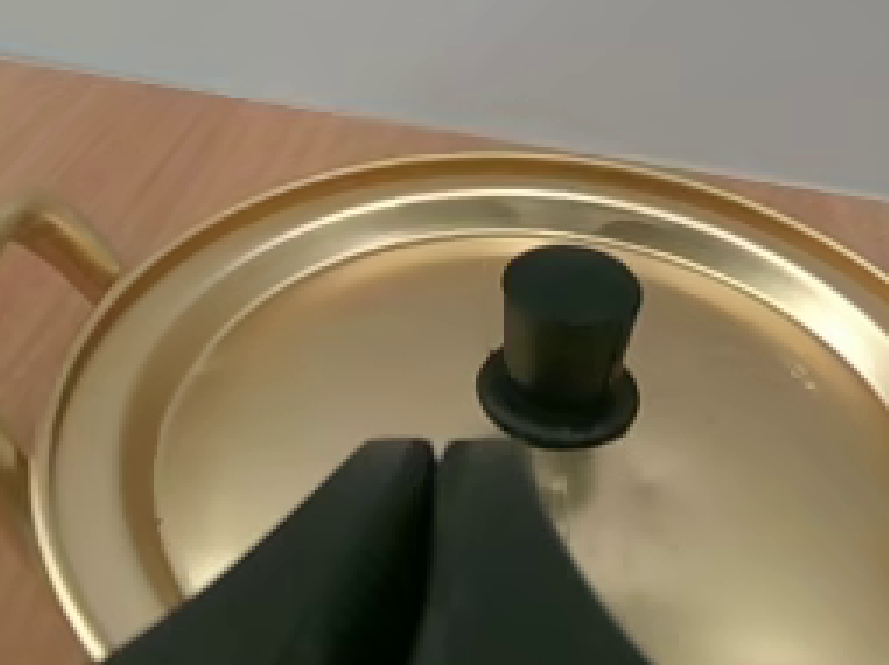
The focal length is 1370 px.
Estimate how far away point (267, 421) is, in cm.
23.0
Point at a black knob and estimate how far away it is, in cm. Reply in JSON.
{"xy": [554, 383], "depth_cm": 22.5}
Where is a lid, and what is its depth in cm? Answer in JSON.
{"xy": [796, 488], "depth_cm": 22.4}
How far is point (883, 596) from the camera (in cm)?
20.6
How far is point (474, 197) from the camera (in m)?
0.282
